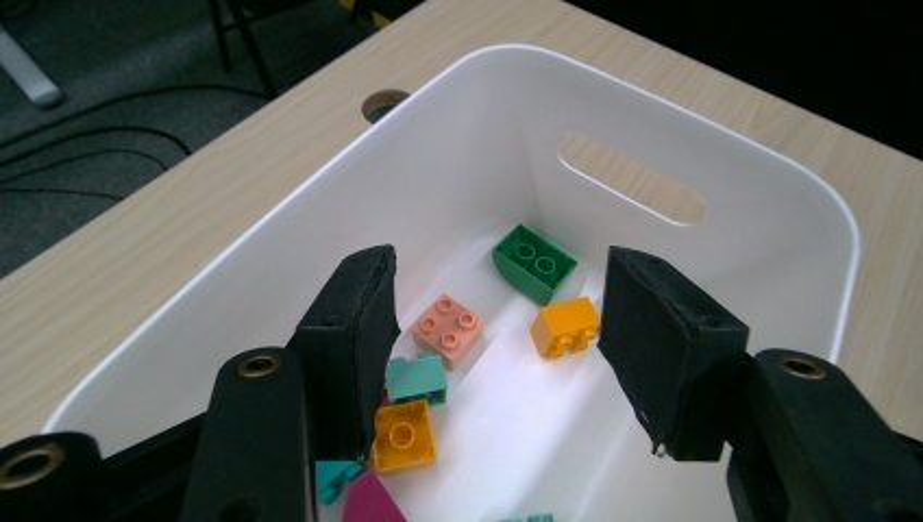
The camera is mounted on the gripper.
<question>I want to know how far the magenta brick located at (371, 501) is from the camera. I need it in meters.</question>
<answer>0.220 meters</answer>
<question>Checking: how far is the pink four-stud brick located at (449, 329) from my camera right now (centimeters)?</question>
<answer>28.0 centimeters</answer>
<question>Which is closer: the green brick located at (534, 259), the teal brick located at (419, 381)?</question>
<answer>the teal brick</answer>
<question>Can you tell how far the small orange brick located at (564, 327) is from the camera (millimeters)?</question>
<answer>272 millimeters</answer>
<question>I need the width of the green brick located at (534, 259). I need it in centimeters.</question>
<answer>4.9 centimeters</answer>
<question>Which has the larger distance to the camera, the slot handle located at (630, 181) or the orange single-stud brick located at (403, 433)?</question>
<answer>the slot handle</answer>
